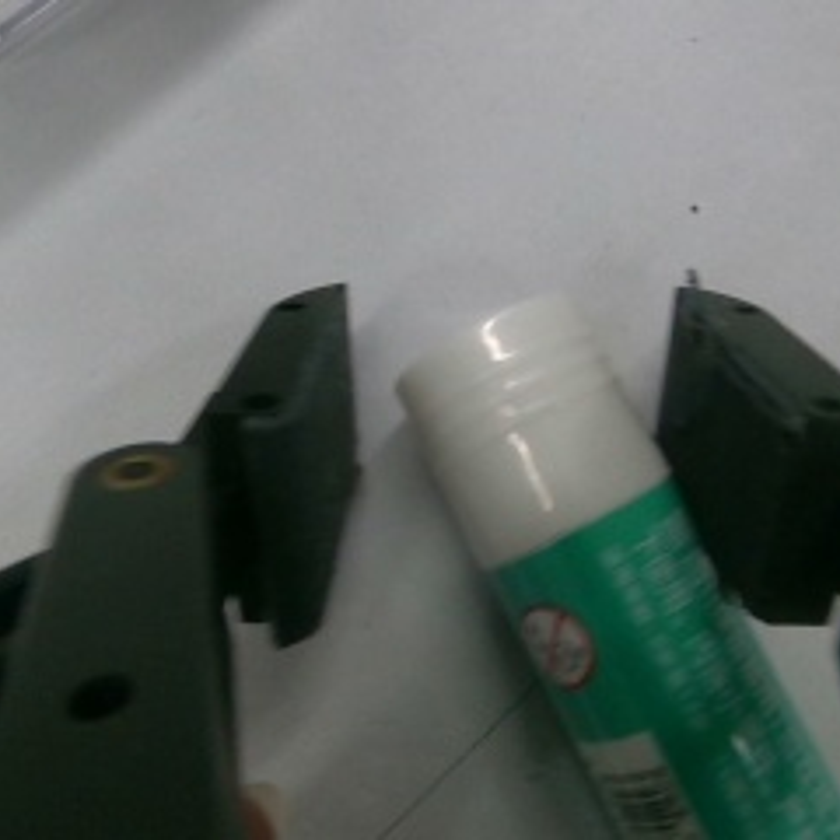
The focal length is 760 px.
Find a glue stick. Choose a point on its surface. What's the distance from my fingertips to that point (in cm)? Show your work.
Where the fingertips would meet: pixel (491, 387), depth: about 10.8 cm
Glue stick: pixel (698, 754), depth: about 7.8 cm
Forward = object depth - fingertip depth = 7.8 - 10.8 = -3.0 cm
Right of the fingertips: about 2.0 cm
Down from the fingertips: about 3.9 cm
Total distance = sqrt(forward^2 + right^2 + down^2) = sqrt((-3.0)^2 + 2.0^2 + 3.9^2) = 5.3 cm
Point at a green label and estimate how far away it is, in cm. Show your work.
Pixel: (663, 687)
Opposite edges: (583, 751), (760, 658)
Span in the image = sqrt((760 - 583)^2 + (751 - 658)^2) = 200 px
Physical span: about 2.2 cm
Depth = focal length * physical span / span in the image = 760 * 2.2 / 200 = 8.4 cm
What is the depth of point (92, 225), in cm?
11.0
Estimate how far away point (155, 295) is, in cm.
10.9
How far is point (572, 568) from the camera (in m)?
0.081
